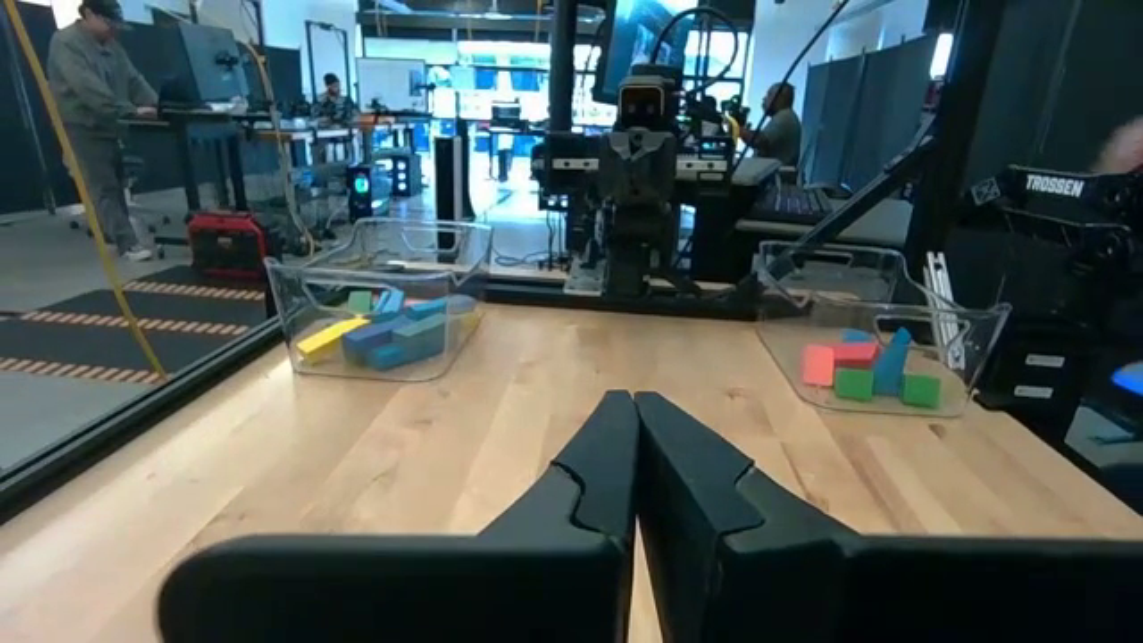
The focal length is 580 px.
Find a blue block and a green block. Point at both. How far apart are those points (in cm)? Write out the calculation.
Blue block: pixel (895, 356), depth ≈ 51.8 cm
Green block: pixel (850, 381), depth ≈ 53.0 cm
Difference across the image ≈ 4.2 cm
Depth difference = 53.0 − 51.8 = 1.2 cm
Straight-line distance = √(difference across the image² + depth difference²) = √(4.2² + 1.2²) = 4.4 cm
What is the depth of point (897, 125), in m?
3.192
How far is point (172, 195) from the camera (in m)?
4.364
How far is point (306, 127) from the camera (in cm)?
416.9
